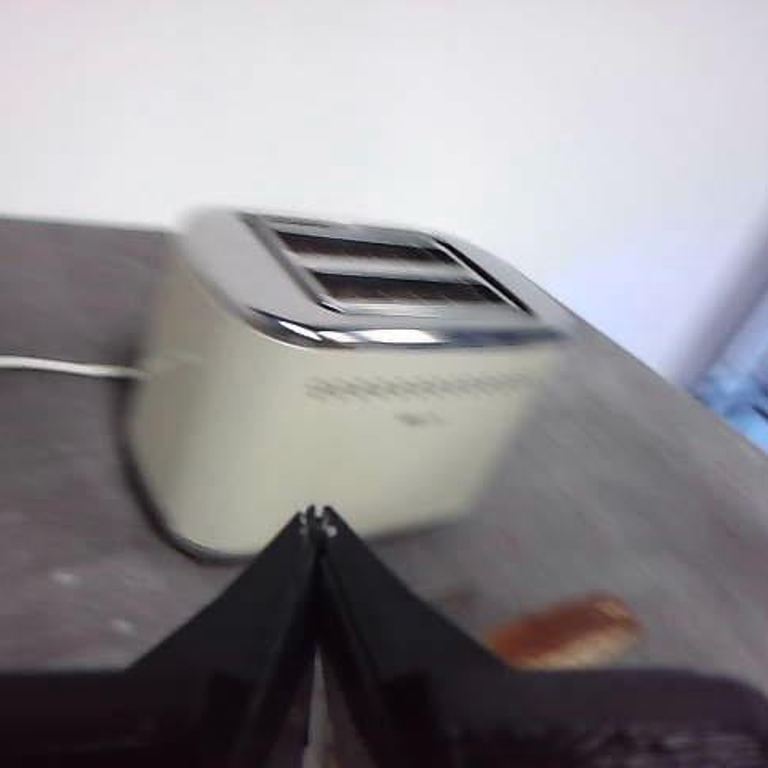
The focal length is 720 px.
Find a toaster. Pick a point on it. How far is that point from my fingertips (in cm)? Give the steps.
Where the fingertips would meet: at (315, 531), depth ≈ 13.3 cm
Toaster: at (356, 368), depth ≈ 37.1 cm
Forward = object depth - fingertip depth = 37.1 - 13.3 = 23.8 cm
Right of the fingertips ≈ 2.0 cm
Down from the fingertips ≈ -3.5 cm
Straight-line distance = √(forward² + right² + down²) = √(23.8² + 2.0² + (-3.5)²) = 24.1 cm
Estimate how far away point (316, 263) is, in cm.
41.6
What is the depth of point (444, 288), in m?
0.46
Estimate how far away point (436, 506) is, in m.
0.50
